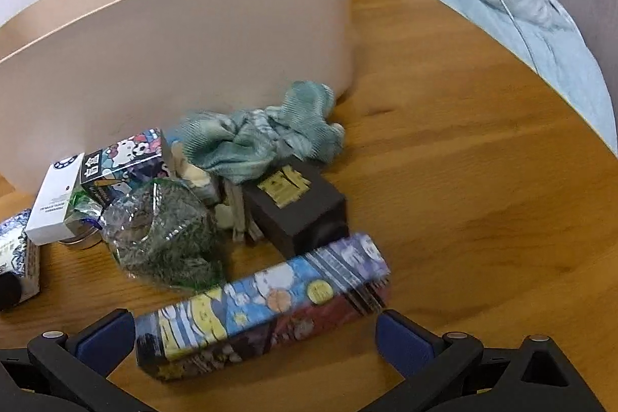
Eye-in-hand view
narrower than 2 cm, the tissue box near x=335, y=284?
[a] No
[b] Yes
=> [a] No
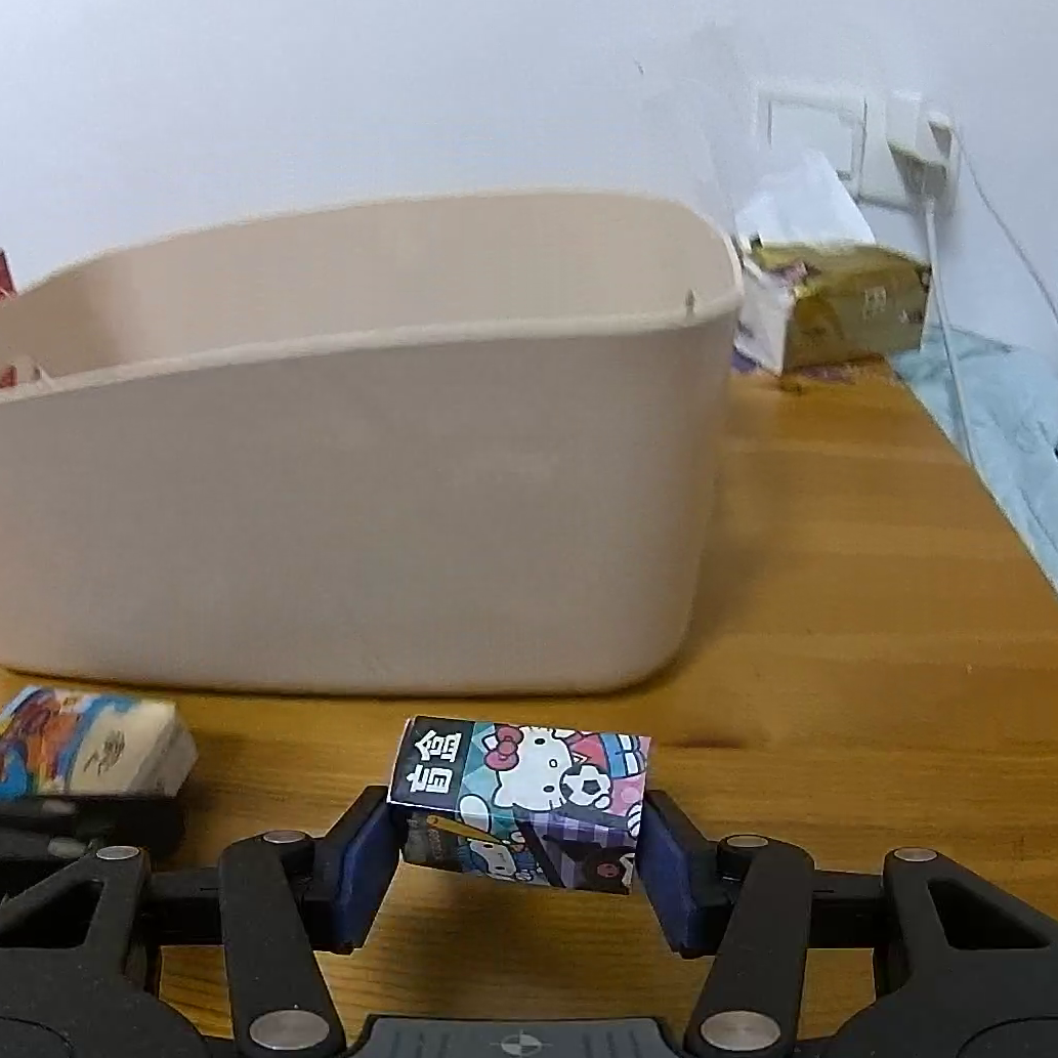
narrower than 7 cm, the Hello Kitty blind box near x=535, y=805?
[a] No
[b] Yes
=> [b] Yes
